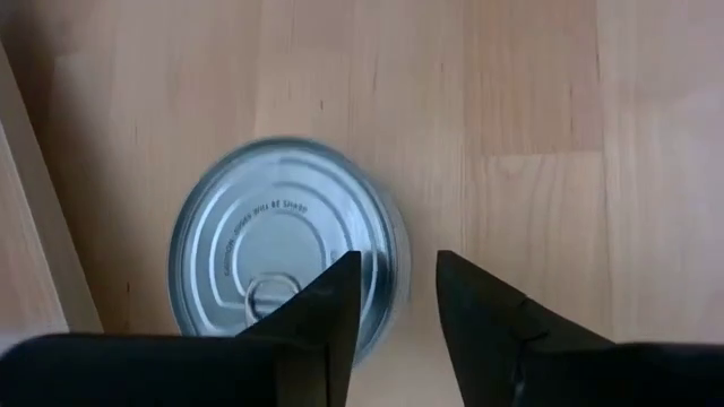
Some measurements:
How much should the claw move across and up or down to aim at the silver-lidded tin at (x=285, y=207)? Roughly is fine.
Left 36 mm and up 14 mm
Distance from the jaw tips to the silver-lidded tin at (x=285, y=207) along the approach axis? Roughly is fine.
17 mm
